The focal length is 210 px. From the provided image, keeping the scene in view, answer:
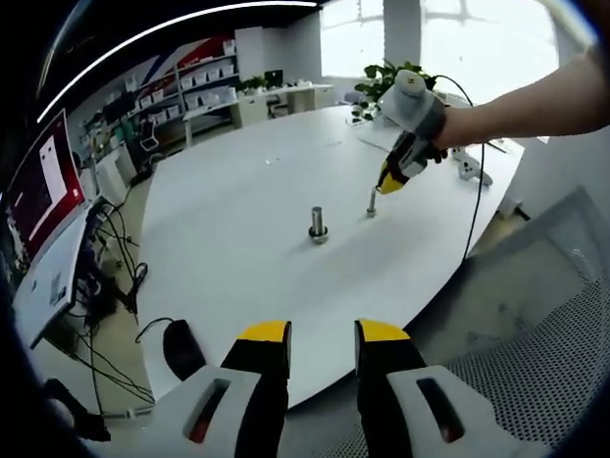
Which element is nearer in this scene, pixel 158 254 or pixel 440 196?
pixel 158 254

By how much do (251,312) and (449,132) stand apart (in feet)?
1.238

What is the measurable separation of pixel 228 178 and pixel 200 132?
4.790 meters

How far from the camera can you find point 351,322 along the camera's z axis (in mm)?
262

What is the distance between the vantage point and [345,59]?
2.739 m

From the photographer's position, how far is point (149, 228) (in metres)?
0.470

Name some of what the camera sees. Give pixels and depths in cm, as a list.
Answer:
- small stud [372,202]: 39.1 cm

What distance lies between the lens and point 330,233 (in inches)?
15.32

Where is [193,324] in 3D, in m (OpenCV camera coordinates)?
(-0.182, 0.152, 0.275)

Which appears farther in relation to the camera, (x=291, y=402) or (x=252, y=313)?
(x=252, y=313)

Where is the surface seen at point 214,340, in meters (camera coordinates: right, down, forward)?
(-0.138, 0.164, 0.255)

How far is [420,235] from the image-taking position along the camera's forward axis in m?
0.360

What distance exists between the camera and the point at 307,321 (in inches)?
10.71

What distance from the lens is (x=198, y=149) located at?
0.897 meters

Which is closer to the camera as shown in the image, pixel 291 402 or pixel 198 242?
pixel 291 402

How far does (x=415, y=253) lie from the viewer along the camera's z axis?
1.087 ft

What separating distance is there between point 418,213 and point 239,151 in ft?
2.233

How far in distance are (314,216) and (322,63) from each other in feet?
14.421
